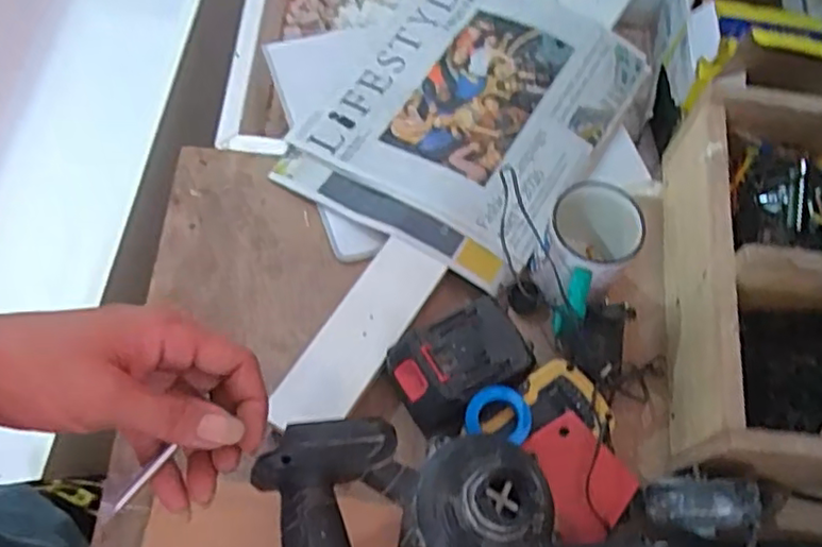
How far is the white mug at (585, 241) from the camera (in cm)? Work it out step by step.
Edge pixels: (592, 179), (592, 292)
True size ≈ 10.4 cm
Size in the image = 292 - 179 = 113 px
Focal length ≈ 660 px
Depth = focal length · true size / size in the image = 660 · 10.4 / 113 = 60.7 cm
